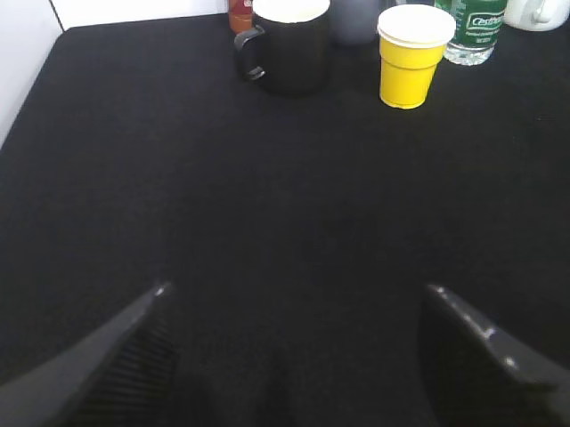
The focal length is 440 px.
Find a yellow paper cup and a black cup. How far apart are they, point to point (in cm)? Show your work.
Yellow paper cup: pixel (416, 31), depth ≈ 42.5 cm
Black cup: pixel (283, 53), depth ≈ 44.9 cm
Difference across the image ≈ 12.9 cm
Depth difference = 44.9 - 42.5 = 2.4 cm
Distance = sqrt(difference across the image^2 + depth difference^2) = sqrt(12.9^2 + 2.4^2) = 13.1 cm
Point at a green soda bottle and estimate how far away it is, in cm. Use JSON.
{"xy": [477, 17], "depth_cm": 47.4}
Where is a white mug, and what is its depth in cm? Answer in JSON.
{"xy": [531, 15], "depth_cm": 54.7}
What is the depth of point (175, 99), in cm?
49.1
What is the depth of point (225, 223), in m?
0.366
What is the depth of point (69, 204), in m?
0.389
